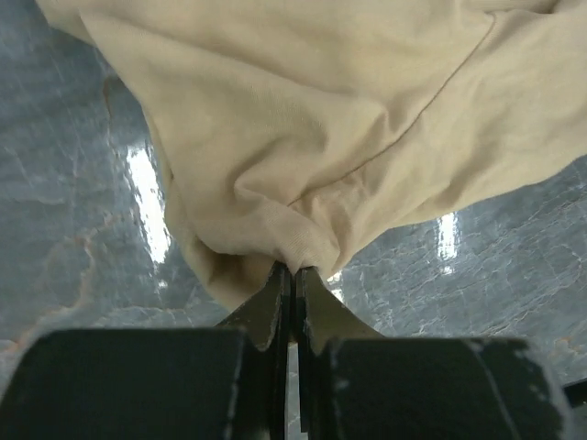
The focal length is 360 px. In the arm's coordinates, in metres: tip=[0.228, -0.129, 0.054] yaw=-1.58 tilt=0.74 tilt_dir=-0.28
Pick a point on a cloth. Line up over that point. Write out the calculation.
Cloth: at (304, 165)
Spot straight below the gripper: (275, 242)
Offset right in the picture: about 0.010 m
Offset up in the picture: about 0.041 m
Picture right, in the arm's axes = (cos(yaw), sin(yaw)) = (cos(-1.58), sin(-1.58)) = (-0.009, -1.000)
Picture up, in the arm's axes = (-sin(yaw), cos(yaw)) = (1.000, -0.009)
Move = offset right * picture right + offset up * picture up = 0.010 * (-0.009, -1.000) + 0.041 * (1.000, -0.009) = (0.041, -0.010) m
New position = tip + move = (0.228, -0.129) + (0.041, -0.010) = (0.269, -0.139) m
Distance to move = sqrt(0.041^2 + (-0.010)^2) = 0.042 m
Lined up before the move (within 0.02 m)? 0.042 >= 0.02, so no
